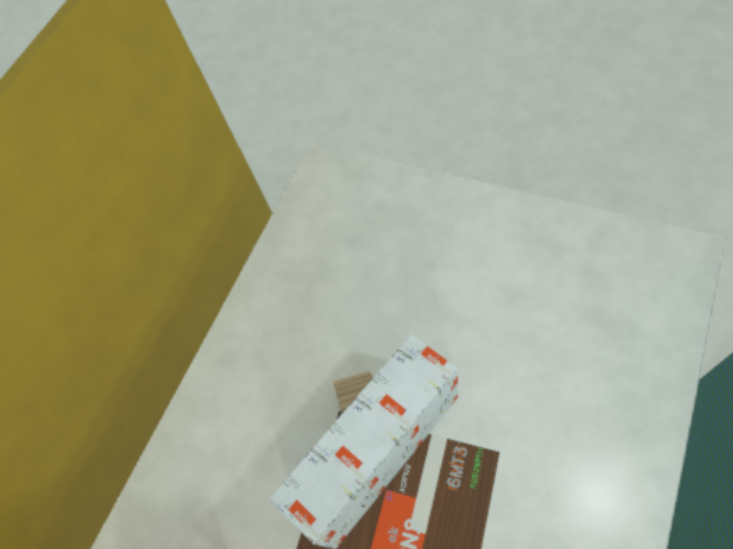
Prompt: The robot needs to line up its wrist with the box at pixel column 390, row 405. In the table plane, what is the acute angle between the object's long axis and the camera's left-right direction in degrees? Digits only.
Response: 49

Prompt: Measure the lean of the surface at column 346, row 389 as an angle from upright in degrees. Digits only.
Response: 90

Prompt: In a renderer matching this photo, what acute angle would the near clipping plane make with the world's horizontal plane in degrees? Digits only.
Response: 30

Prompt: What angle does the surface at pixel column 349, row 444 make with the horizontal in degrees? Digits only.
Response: 0

